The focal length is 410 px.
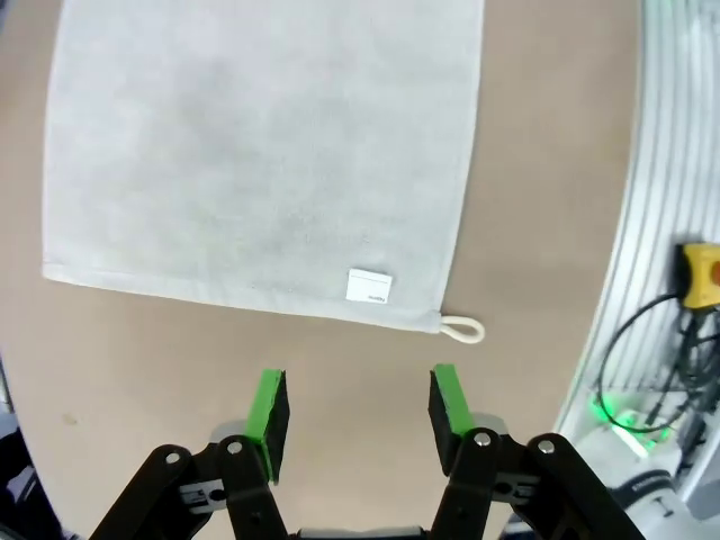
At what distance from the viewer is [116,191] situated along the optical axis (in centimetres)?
28.4

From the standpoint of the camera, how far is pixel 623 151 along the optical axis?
0.884ft

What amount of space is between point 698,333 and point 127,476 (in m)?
0.777

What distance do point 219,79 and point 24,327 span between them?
322mm

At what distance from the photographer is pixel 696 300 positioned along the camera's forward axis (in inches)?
15.39

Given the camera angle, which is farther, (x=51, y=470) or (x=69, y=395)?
(x=51, y=470)

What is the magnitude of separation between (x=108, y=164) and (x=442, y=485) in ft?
1.369

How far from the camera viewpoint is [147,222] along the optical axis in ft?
0.953

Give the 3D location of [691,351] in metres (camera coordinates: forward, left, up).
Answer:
(0.450, -0.488, -0.109)

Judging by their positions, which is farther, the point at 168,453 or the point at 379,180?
the point at 379,180

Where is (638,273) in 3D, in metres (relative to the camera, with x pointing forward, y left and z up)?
(0.444, -0.364, 0.005)

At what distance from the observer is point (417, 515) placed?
373 mm

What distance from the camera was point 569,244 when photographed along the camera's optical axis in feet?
0.957

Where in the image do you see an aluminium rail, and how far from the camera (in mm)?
(664, 181), 410 mm

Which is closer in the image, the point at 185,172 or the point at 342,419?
the point at 185,172

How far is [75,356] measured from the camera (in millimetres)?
328

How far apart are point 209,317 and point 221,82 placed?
0.597 feet

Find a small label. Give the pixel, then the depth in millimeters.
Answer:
[370,287], 303 millimeters

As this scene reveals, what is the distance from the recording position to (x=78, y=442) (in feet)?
1.184
